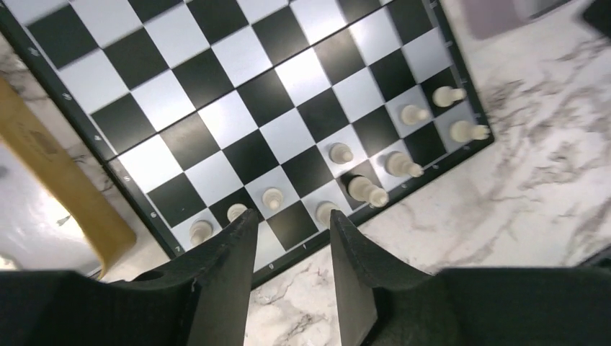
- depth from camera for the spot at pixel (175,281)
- Approximately 2.6 in
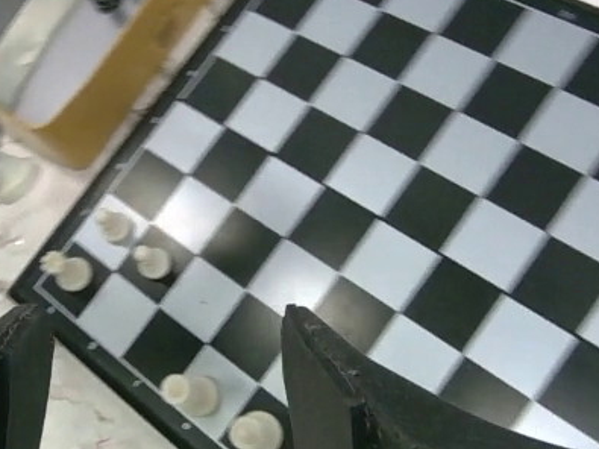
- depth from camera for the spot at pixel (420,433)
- Approximately 3.1 in
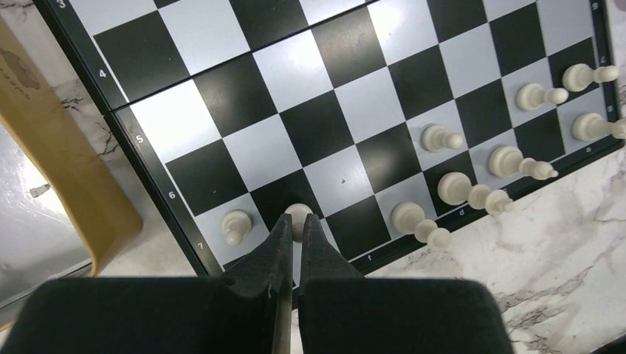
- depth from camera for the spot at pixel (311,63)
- Approximately 6.4 in
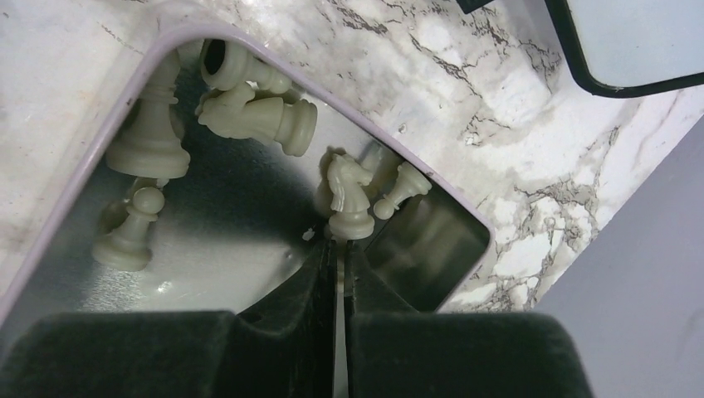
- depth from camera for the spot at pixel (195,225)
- Approximately 4.9 in
